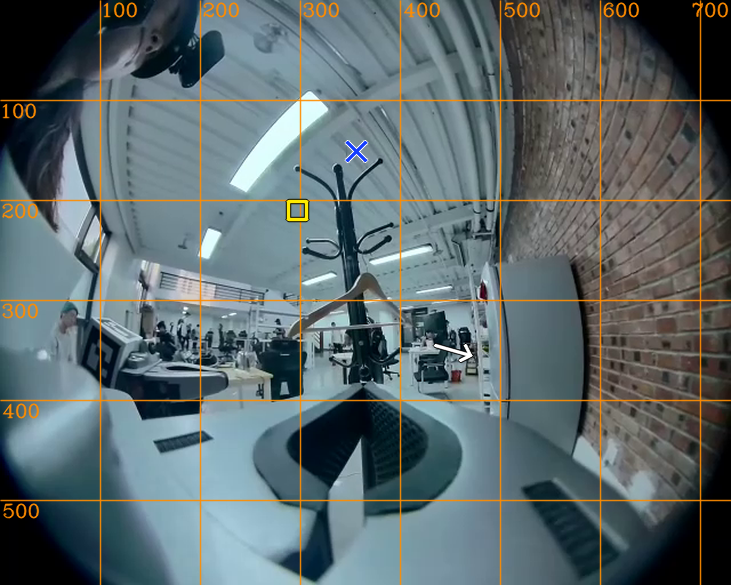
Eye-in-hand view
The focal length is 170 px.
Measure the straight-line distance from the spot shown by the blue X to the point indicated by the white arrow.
4.64 metres
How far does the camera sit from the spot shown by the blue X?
1.47 metres
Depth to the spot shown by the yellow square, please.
2.26 metres
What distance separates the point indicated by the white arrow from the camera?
3.78 metres
